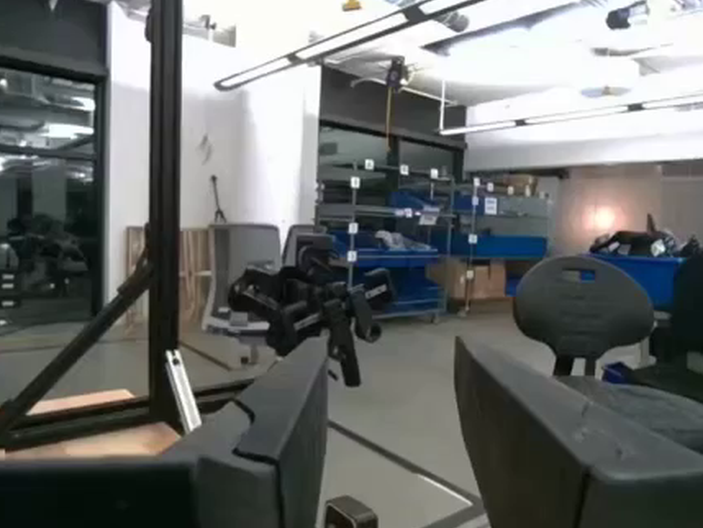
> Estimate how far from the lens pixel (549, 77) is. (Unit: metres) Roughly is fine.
Roughly 5.22 metres.
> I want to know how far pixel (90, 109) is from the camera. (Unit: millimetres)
Roughly 4819 millimetres.
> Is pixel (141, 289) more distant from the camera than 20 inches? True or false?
True.
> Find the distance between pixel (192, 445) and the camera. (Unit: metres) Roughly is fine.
Roughly 0.06 metres.
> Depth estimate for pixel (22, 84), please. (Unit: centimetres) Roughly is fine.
Roughly 454 centimetres.
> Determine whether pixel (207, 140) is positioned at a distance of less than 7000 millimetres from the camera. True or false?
True.
